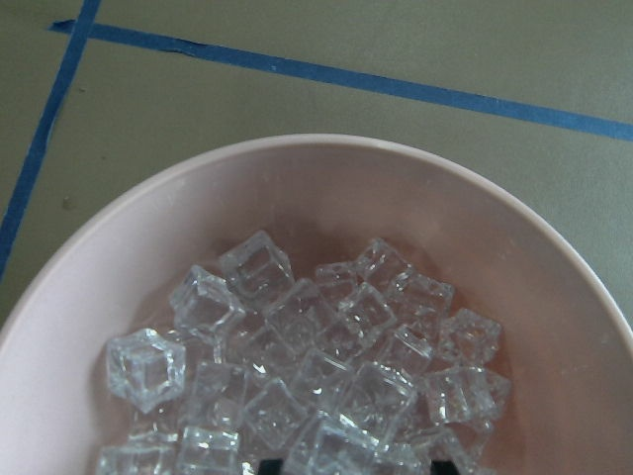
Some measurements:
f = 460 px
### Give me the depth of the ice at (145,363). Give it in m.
Approx. 0.180 m

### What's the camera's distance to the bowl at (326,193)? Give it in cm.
Approx. 17.2 cm

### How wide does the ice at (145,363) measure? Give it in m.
Approx. 0.029 m

